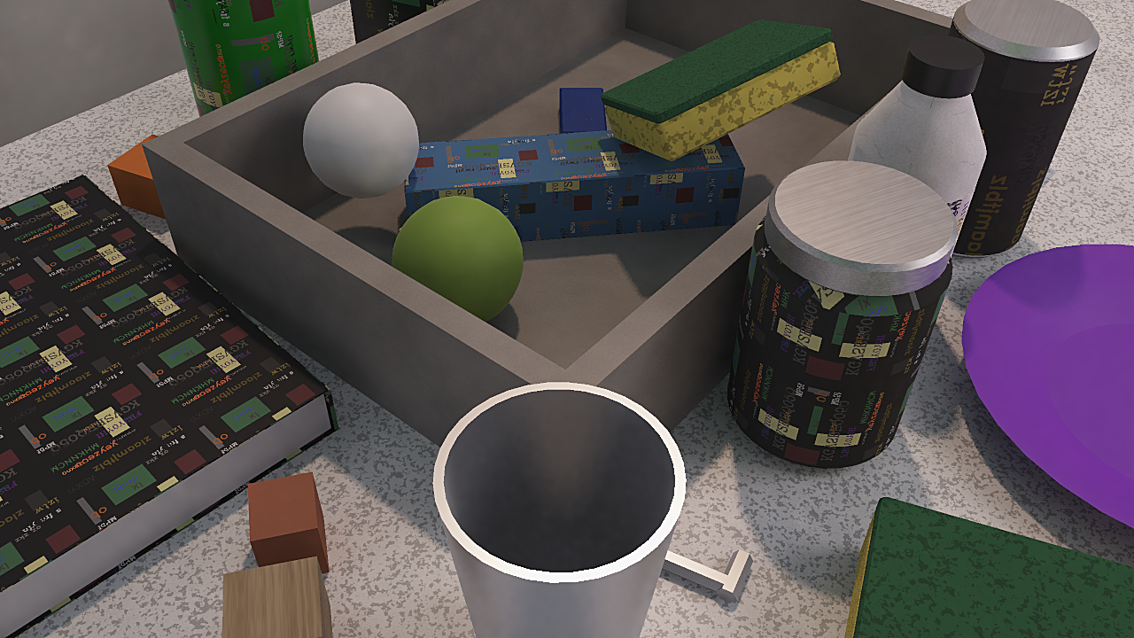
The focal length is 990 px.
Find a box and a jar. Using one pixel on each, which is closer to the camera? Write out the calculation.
Box: pixel (581, 183), depth ≈ 50.8 cm
Jar: pixel (838, 311), depth ≈ 35.6 cm
Depths: 35.6 < 50.8
Closer to the camera: jar
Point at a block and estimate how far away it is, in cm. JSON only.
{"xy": [581, 110], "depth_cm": 60.2}
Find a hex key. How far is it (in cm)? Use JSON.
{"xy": [710, 577], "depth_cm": 37.2}
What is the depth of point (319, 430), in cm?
42.7
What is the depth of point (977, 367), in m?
0.439
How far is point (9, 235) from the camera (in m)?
0.490
